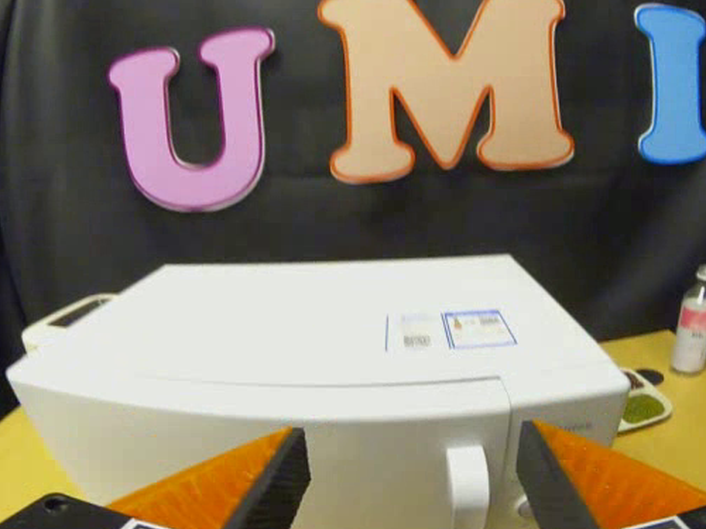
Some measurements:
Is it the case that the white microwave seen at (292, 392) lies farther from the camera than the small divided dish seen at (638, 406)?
nope
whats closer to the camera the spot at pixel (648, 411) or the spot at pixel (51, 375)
Going with the spot at pixel (51, 375).
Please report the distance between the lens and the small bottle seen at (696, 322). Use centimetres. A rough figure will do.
Approximately 50 cm.
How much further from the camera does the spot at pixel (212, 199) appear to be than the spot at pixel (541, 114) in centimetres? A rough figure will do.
Roughly 10 cm.
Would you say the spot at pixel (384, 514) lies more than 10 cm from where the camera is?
yep
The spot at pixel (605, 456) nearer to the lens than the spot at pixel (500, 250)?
yep
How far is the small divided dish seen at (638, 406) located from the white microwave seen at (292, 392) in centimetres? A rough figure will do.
49 cm
